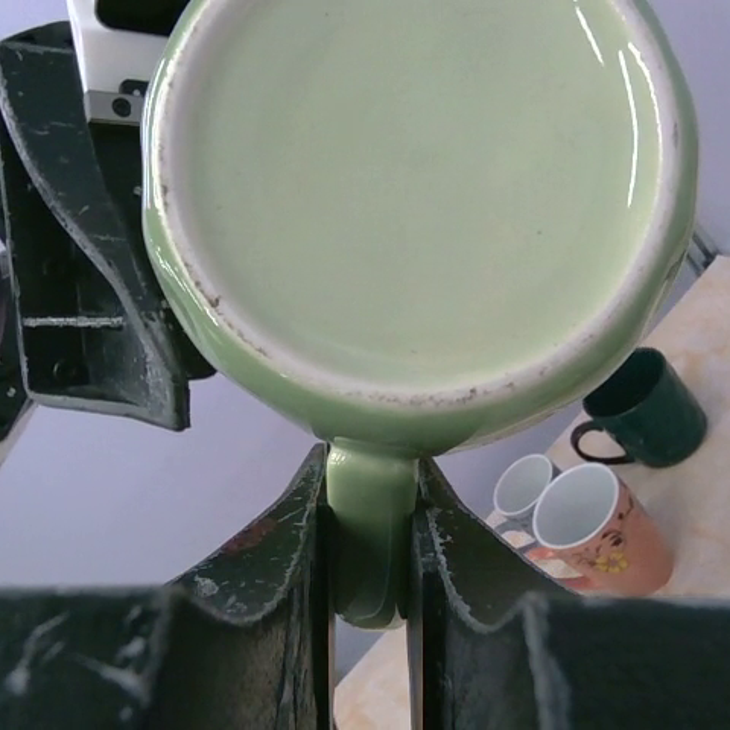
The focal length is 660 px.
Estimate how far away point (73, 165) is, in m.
0.177
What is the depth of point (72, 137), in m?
0.181
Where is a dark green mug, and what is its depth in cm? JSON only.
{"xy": [653, 437], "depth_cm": 60.0}
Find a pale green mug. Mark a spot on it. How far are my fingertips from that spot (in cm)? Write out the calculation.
Where the fingertips would meet: at (378, 460), depth ≈ 14.9 cm
Pale green mug: at (420, 155), depth ≈ 9.6 cm
Ahead = object depth − fingertip depth = 9.6 − 14.9 = -5.3 cm
Right of the fingertips ≈ 0.8 cm
Down from the fingertips ≈ -5.2 cm
Total distance = √(ahead² + right² + down²) = √((-5.3)² + 0.8² + (-5.2)²) = 7.5 cm
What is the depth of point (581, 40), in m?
0.098
